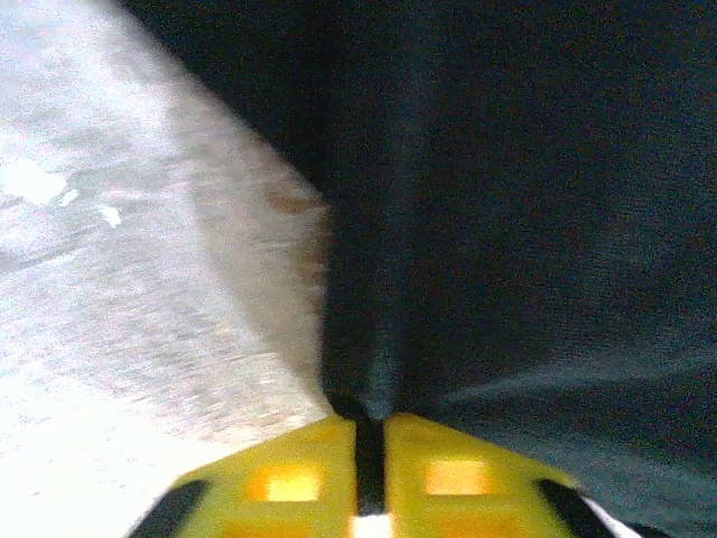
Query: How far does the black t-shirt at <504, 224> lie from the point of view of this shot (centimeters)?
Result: 6.7 centimeters
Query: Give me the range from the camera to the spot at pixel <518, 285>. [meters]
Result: 0.072 meters
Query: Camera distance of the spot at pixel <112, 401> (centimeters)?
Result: 7.7 centimeters
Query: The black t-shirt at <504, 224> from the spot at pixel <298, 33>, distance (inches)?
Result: 1.5 inches
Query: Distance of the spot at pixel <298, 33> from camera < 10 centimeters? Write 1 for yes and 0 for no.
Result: 1
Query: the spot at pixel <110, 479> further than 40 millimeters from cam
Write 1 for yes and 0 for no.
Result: 1
